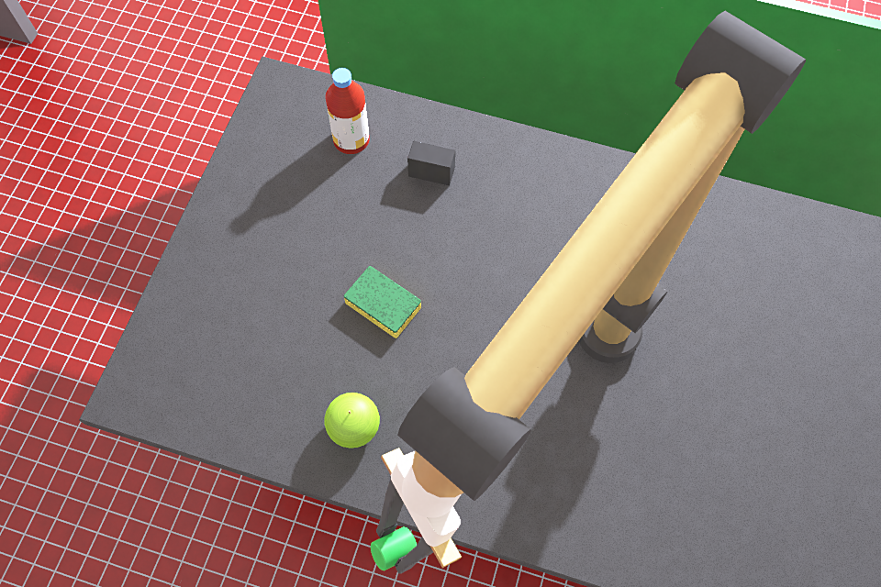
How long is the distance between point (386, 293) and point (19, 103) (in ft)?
4.925

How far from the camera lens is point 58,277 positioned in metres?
2.103

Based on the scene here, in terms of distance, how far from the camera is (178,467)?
1911 millimetres

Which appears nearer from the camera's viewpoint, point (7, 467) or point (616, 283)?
point (616, 283)

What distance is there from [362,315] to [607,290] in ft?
2.405

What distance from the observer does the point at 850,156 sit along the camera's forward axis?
1.794 meters

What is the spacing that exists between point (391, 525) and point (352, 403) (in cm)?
35.4

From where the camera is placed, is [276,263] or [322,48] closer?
[276,263]

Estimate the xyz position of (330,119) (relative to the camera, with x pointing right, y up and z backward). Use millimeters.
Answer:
(-189, 300, -1465)

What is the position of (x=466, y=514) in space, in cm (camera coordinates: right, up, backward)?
(3.9, -33.1, -127.5)

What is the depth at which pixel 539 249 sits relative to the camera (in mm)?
1460

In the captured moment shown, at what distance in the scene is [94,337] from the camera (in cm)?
203.9

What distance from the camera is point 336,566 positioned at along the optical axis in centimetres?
182.6

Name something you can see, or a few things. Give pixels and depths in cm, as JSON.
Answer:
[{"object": "cylinder", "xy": [392, 548], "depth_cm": 92.9}, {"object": "bottle", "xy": [347, 113], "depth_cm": 142.6}]

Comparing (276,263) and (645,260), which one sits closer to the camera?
(645,260)

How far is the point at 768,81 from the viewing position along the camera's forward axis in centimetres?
73.4

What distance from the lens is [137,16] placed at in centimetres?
244.7

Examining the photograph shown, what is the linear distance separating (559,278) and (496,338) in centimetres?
7.4
